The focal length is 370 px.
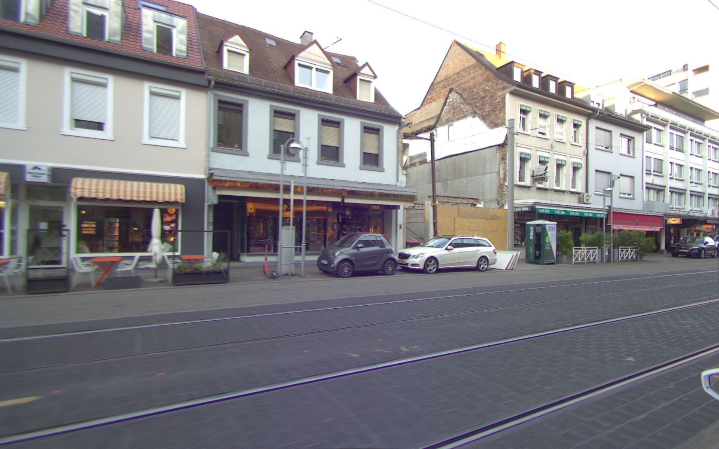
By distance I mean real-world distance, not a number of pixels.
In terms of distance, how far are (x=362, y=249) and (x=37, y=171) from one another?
10.7m

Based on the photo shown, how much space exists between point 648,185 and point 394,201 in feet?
98.5

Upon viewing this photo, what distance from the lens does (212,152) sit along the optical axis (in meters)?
14.7

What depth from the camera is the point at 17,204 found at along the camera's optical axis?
40.8 feet

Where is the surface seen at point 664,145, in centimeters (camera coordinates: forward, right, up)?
(3482, 2854, 743)

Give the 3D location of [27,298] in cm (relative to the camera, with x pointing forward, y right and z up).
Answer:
(793, -721, -147)

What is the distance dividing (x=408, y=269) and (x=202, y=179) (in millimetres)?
8761

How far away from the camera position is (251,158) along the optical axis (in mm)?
15515

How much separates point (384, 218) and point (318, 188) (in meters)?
5.33

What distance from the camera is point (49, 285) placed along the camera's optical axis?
893cm

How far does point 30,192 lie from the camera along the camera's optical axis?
13586 millimetres

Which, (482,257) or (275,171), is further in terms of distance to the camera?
(482,257)

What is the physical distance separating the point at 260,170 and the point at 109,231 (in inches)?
320

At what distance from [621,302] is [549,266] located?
33.5 feet

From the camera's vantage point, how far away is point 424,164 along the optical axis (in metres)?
29.9

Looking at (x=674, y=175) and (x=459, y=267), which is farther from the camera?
(x=674, y=175)

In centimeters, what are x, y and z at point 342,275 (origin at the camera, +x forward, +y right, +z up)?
(1262, -68, -161)

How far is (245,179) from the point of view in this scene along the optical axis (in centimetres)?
1369

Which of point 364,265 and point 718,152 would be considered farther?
point 718,152

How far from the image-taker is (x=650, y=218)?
30196 millimetres

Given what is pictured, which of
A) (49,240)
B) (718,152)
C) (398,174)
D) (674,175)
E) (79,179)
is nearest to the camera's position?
(79,179)

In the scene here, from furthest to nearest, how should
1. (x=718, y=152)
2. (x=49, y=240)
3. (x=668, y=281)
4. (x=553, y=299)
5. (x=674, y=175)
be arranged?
(x=718, y=152) > (x=674, y=175) > (x=49, y=240) > (x=668, y=281) > (x=553, y=299)

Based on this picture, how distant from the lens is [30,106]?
1202 cm
